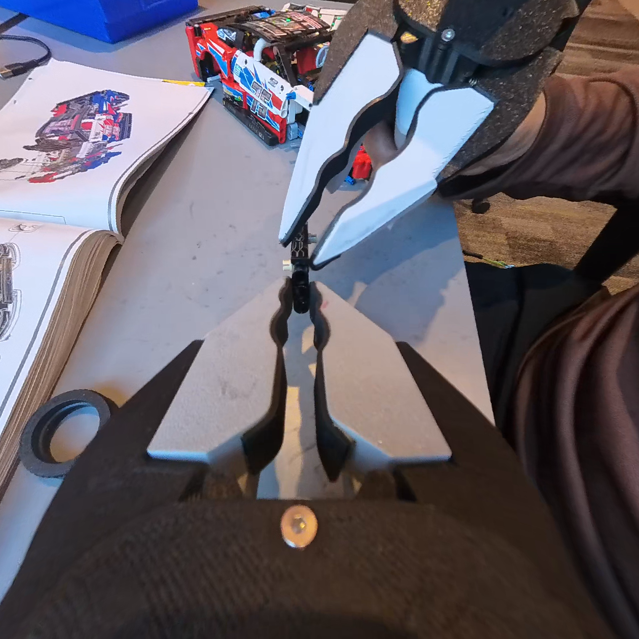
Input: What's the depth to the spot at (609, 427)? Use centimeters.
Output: Approximately 20.1 cm.
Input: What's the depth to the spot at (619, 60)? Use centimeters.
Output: Approximately 228.6 cm.
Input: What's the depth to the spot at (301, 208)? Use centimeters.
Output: Approximately 14.0 cm.
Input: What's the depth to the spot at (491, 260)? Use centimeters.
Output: Approximately 115.6 cm.
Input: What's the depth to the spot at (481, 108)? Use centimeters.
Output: Approximately 13.3 cm.
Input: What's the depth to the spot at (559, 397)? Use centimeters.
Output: Approximately 23.4 cm.
